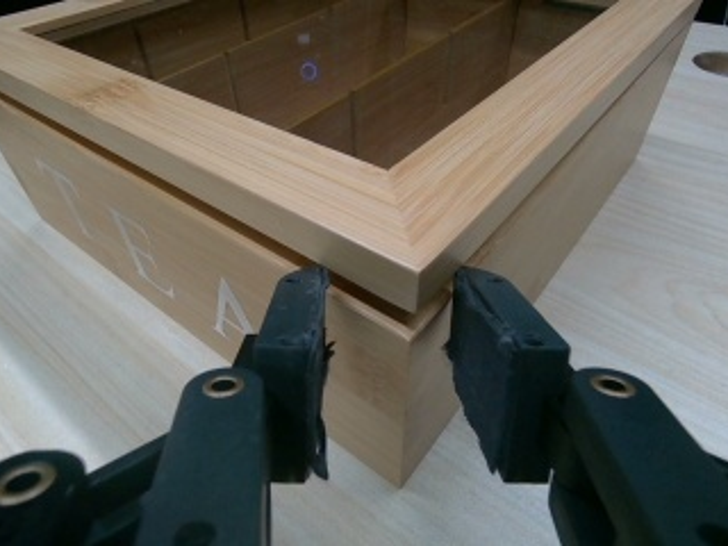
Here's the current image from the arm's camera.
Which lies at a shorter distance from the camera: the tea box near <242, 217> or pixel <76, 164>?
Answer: tea box near <242, 217>
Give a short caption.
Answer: A robot gripper reaches for the corner of a wooden tea box with a clear-topped lid.
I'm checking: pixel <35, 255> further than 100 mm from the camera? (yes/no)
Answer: yes
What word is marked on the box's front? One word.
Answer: TEA
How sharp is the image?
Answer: It is slightly soft and low in resolution, but the main objects are clear.
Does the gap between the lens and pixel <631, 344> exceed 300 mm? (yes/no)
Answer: no
